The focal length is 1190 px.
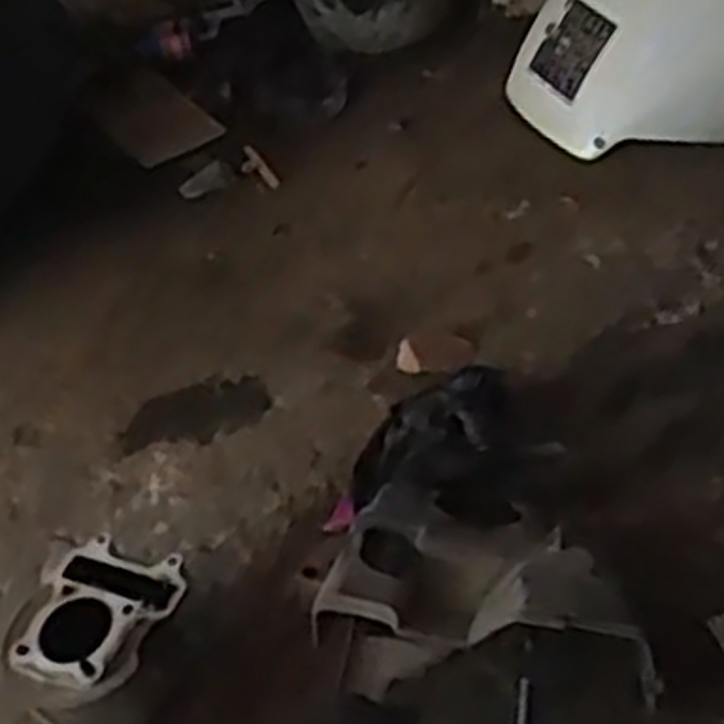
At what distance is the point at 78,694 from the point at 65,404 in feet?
1.314

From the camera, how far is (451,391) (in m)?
1.010

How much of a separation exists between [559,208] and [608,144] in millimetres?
103

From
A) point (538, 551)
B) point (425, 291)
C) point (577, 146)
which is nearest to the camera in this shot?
point (538, 551)

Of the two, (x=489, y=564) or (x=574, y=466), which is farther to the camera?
(x=574, y=466)

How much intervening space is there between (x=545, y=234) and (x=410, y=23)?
15.35 inches

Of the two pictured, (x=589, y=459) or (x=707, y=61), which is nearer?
(x=589, y=459)

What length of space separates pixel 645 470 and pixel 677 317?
175mm

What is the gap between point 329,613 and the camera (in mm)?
836

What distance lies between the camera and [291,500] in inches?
38.92

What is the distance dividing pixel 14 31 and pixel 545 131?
567 millimetres

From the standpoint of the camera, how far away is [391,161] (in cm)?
123.2

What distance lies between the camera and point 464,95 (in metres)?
1.299

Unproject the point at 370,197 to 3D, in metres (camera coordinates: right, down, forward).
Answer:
(0.009, -0.170, 1.217)

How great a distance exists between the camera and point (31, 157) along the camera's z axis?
4.104ft

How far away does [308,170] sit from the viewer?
1.277 metres

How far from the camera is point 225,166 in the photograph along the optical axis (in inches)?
51.79

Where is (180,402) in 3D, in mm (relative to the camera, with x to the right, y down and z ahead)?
(-164, 36, 1091)

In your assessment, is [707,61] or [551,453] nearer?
[551,453]

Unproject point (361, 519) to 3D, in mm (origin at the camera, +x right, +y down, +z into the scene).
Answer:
(0, 116, 886)

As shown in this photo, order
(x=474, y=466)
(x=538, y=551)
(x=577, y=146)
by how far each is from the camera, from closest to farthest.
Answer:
(x=538, y=551)
(x=474, y=466)
(x=577, y=146)

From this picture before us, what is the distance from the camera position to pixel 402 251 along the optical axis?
1152mm

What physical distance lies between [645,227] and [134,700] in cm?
62.2
